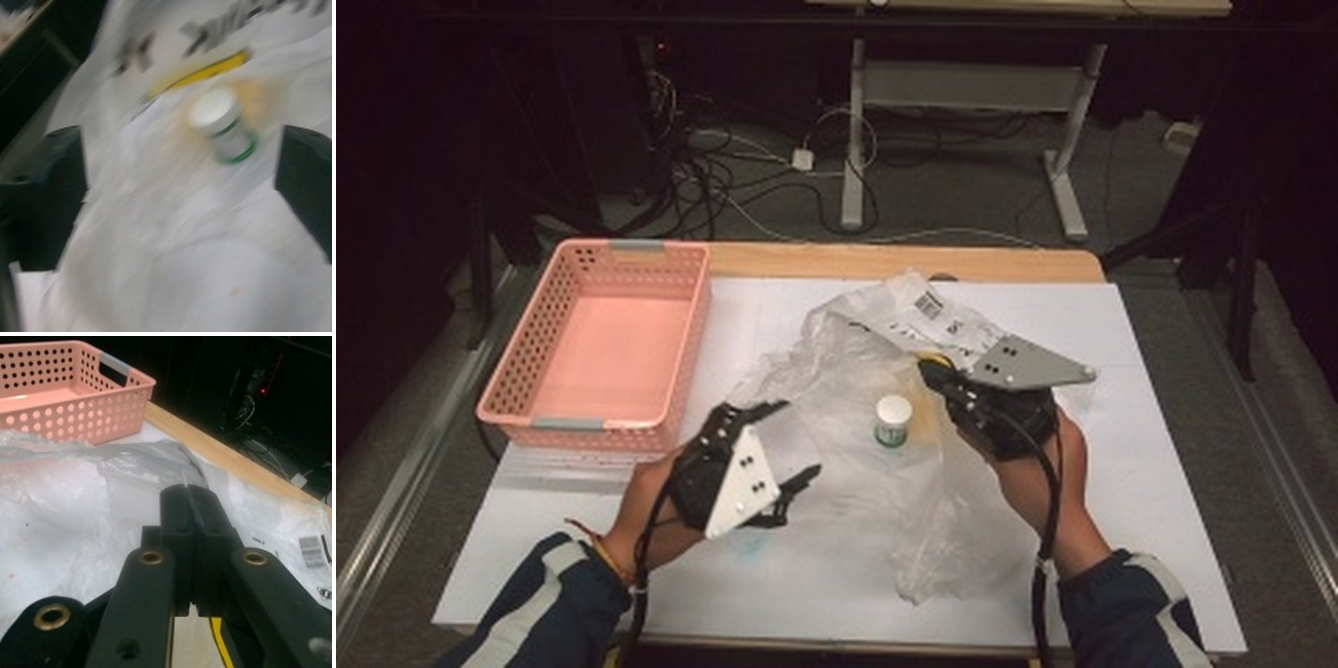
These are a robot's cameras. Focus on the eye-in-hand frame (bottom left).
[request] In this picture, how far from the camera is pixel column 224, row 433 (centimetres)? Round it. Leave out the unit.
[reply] 180
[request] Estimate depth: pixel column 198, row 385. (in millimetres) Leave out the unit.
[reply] 1466
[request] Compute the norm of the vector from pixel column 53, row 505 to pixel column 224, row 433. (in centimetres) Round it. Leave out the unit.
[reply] 160
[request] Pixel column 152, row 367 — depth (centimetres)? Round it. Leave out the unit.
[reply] 141
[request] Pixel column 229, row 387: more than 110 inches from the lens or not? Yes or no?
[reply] no
